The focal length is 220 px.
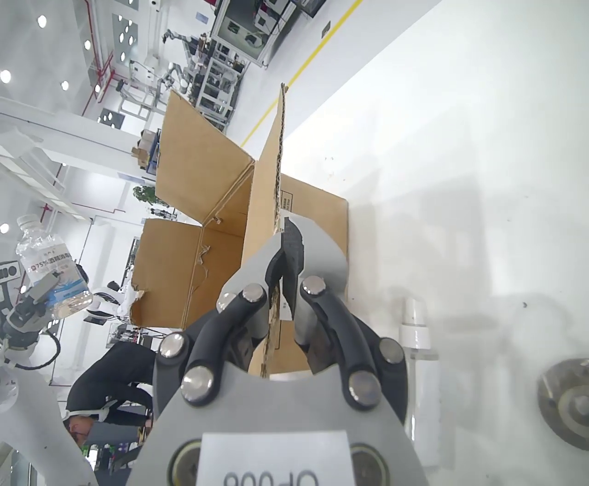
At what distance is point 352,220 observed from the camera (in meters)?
0.33

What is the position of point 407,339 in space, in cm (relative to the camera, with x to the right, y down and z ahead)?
(10.8, 9.5, 19.2)

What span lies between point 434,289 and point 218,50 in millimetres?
6337

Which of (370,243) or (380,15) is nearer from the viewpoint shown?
(370,243)

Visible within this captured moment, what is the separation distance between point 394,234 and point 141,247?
446 millimetres

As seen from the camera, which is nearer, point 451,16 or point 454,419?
point 454,419

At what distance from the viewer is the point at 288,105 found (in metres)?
2.24

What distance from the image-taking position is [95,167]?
5.51 m

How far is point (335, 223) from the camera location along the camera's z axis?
30.0 cm

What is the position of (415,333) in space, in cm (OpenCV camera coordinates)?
(11.4, 8.9, 19.0)

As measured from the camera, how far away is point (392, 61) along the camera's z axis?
1.054 ft

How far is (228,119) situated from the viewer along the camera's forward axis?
4876 mm

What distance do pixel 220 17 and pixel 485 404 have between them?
13.437ft

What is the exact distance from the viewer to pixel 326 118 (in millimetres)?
448

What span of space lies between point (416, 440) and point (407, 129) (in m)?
0.33

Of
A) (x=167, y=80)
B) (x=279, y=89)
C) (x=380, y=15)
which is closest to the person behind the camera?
(x=380, y=15)

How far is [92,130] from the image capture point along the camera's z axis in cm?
532.5

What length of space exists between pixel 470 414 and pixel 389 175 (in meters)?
0.26

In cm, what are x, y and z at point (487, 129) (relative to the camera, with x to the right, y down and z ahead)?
(19.4, -10.2, 19.7)

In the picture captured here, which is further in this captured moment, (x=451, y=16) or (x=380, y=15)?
(x=380, y=15)

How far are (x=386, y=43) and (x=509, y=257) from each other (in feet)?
5.22

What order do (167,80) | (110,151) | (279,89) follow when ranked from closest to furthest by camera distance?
(279,89) → (167,80) → (110,151)

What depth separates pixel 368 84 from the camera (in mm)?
359
